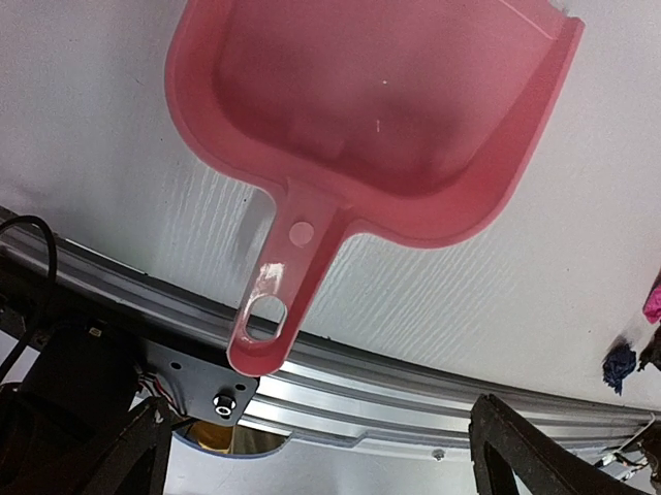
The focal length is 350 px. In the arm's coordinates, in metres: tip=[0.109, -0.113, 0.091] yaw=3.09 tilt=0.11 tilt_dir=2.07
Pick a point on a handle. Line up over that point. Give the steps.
Handle: at (306, 234)
Where the gripper would land: (312, 305)
Offset right in the picture ≈ -0.001 m
Offset up in the picture ≈ 0.029 m
Picture right, in the arm's axes = (cos(yaw), sin(yaw)) = (cos(3.09), sin(3.09)) = (-0.999, 0.052)
Picture up, in the arm's axes = (-sin(yaw), cos(yaw)) = (-0.052, -0.999)
Move = offset right * picture right + offset up * picture up = -0.001 * (-0.999, 0.052) + 0.029 * (-0.052, -0.999) = (-0.001, -0.029) m
Target = tip + move = (0.109, -0.113) + (-0.001, -0.029) = (0.108, -0.142) m
Length of the move = sqrt((-0.001)^2 + (-0.029)^2) = 0.029 m
Lined up already (within 0.02 m)? 0.029 >= 0.02, so no
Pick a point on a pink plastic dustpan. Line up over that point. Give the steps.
Pink plastic dustpan: at (386, 119)
Where the gripper would land: (312, 305)
Offset right in the picture ≈ 0.033 m
Offset up in the picture ≈ 0.066 m
Picture right, in the arm's axes = (cos(yaw), sin(yaw)) = (cos(3.09), sin(3.09)) = (-0.999, 0.052)
Picture up, in the arm's axes = (-sin(yaw), cos(yaw)) = (-0.052, -0.999)
Move = offset right * picture right + offset up * picture up = 0.033 * (-0.999, 0.052) + 0.066 * (-0.052, -0.999) = (-0.036, -0.064) m
Target = tip + move = (0.109, -0.113) + (-0.036, -0.064) = (0.073, -0.177) m
Length of the move = sqrt((-0.036)^2 + (-0.064)^2) = 0.073 m
Lined up already (within 0.02 m)? 0.073 >= 0.02, so no
